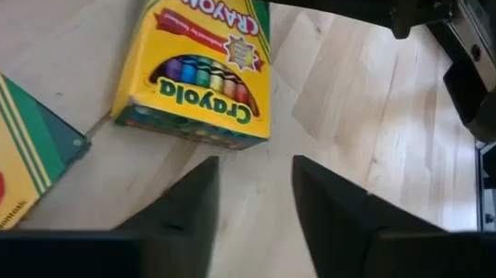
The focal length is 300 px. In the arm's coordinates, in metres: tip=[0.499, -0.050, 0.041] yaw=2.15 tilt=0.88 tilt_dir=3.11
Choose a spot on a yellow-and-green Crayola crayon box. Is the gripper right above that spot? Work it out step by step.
Yellow-and-green Crayola crayon box: at (194, 89)
Going straight down, the gripper lands at: (189, 181)
Gap right in the picture ~ -0.012 m
Gap up in the picture ~ 0.038 m
Picture right, in the arm's axes = (cos(yaw), sin(yaw)) = (cos(2.15), sin(2.15)) = (-0.547, 0.837)
Picture up, in the arm's axes = (-sin(yaw), cos(yaw)) = (-0.837, -0.547)
Move = gap right * picture right + gap up * picture up = -0.012 * (-0.547, 0.837) + 0.038 * (-0.837, -0.547) = (-0.025, -0.031) m
New position = tip + move = (0.499, -0.050) + (-0.025, -0.031) = (0.474, -0.081) m
Distance to move = sqrt((-0.025)**2 + (-0.031)**2) = 0.040 m
Lined up (within 0.02 m)? 0.040 >= 0.02, so no
